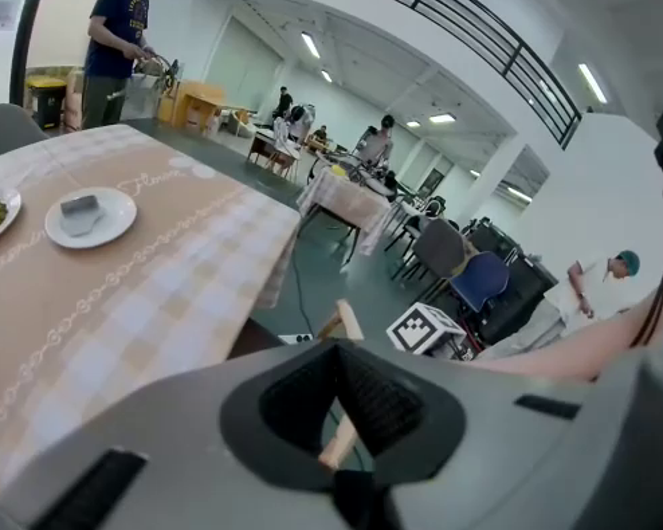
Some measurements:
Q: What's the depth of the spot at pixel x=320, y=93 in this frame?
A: 401 centimeters
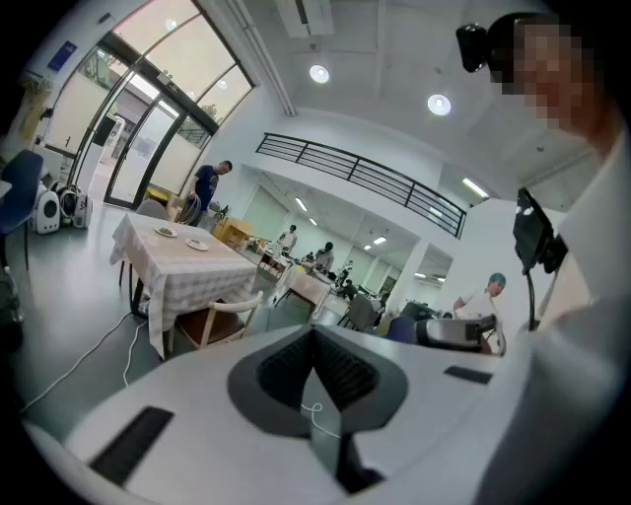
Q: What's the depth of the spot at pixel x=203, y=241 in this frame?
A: 93 centimeters
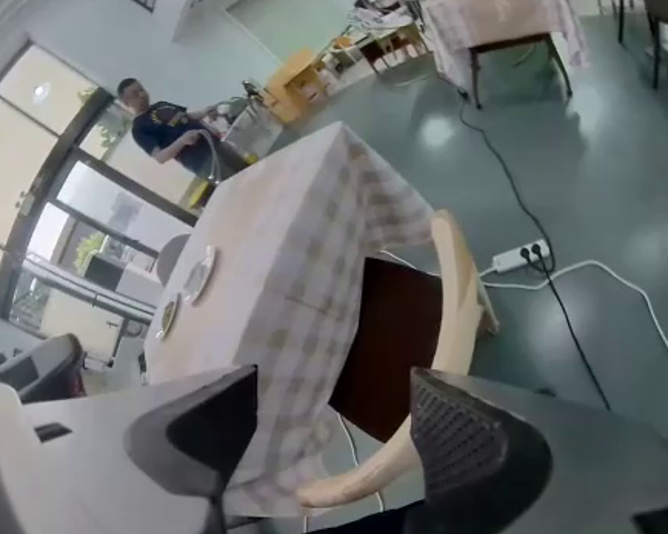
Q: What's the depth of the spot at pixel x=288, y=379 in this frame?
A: 35 centimeters
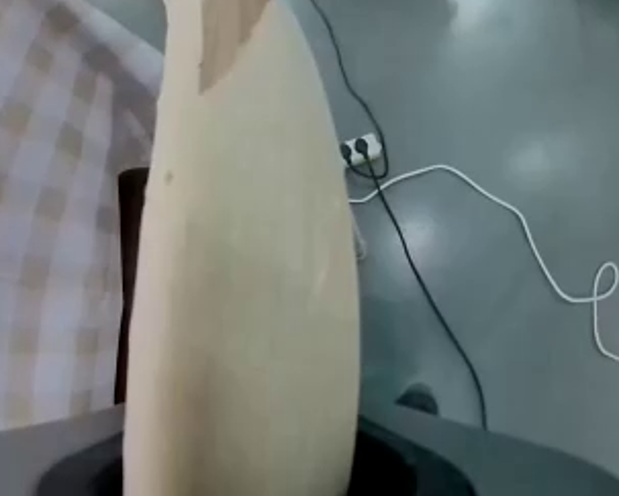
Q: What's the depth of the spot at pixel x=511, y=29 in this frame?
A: 76 centimeters
